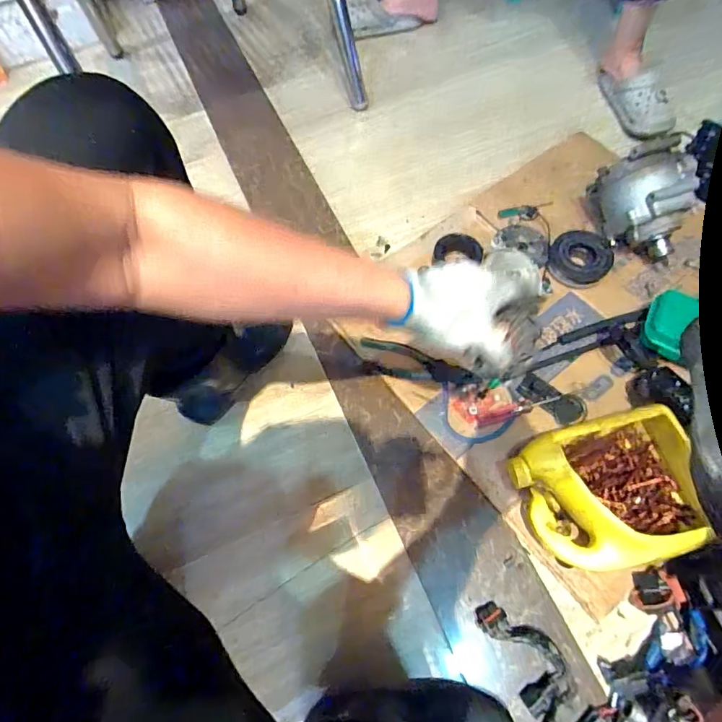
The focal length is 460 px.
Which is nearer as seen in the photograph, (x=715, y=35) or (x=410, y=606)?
(x=410, y=606)

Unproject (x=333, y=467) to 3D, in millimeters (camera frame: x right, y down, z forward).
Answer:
(-43, 164, 707)

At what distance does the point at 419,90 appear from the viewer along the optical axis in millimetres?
1121

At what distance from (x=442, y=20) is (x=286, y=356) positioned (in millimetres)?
1062

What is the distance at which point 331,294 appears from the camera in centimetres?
37.9

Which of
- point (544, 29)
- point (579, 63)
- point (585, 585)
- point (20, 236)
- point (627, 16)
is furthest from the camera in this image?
point (544, 29)

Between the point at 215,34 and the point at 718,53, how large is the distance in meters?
1.233

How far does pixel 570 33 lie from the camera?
1.213 metres

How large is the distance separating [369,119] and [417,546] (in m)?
0.951

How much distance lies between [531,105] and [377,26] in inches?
18.76

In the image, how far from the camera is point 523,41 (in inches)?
47.39

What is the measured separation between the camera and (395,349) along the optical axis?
2.496 ft

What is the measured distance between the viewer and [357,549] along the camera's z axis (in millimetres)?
653

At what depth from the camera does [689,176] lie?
0.756 metres

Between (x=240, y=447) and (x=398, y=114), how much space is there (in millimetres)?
863

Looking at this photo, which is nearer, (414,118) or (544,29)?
(414,118)

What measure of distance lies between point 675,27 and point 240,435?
1374 millimetres

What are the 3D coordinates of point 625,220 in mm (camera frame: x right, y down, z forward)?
(453, -240, 785)

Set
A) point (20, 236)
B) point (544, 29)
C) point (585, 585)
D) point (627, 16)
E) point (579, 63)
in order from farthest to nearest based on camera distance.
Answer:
point (544, 29), point (579, 63), point (627, 16), point (585, 585), point (20, 236)

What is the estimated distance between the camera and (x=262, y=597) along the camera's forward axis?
64.4cm

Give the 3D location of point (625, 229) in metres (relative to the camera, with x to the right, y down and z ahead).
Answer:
(0.460, -0.229, 0.797)

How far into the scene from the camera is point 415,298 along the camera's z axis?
38.7 cm

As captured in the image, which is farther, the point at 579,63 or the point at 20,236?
the point at 579,63
